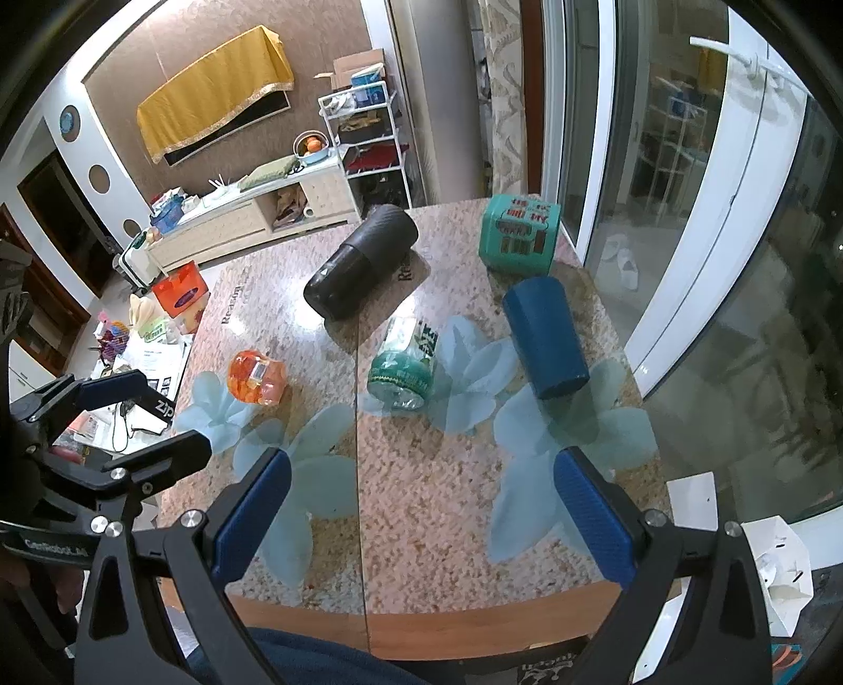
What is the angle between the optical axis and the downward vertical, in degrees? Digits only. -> 35
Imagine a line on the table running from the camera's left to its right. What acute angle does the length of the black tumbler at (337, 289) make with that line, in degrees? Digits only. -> 53
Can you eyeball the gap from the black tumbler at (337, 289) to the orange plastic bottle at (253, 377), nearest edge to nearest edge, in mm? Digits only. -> 77
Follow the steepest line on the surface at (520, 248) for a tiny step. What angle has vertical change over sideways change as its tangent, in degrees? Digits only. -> 61
